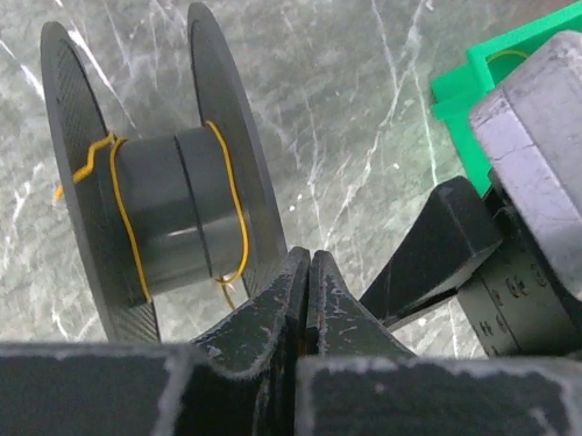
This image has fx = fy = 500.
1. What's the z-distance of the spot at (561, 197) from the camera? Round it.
Its depth is about 3 in.
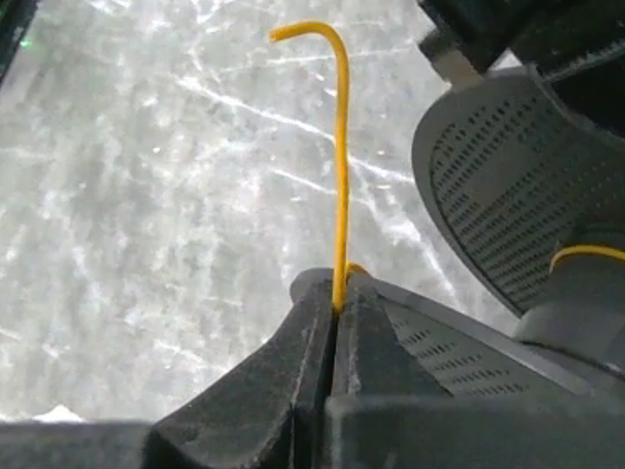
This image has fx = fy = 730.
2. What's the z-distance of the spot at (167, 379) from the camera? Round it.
Its depth is about 14 in.
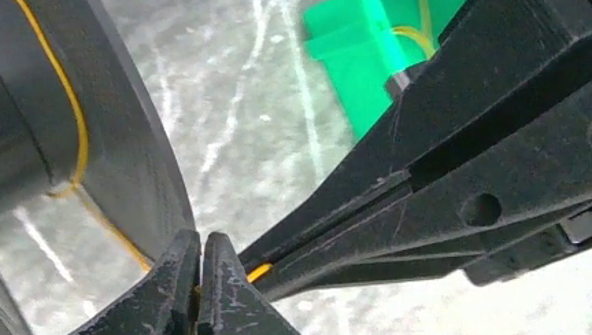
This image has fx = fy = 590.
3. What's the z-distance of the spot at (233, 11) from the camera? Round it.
Its depth is about 15 in.
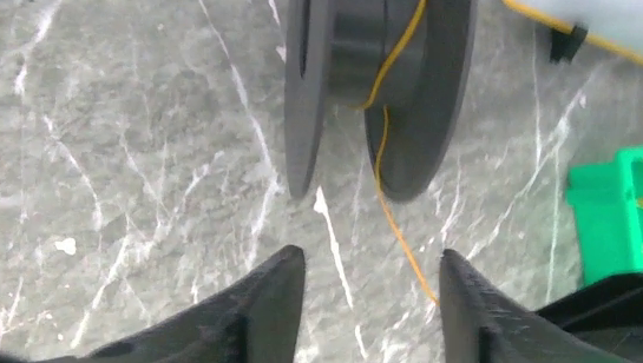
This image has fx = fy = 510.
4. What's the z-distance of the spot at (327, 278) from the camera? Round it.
Its depth is about 16 in.
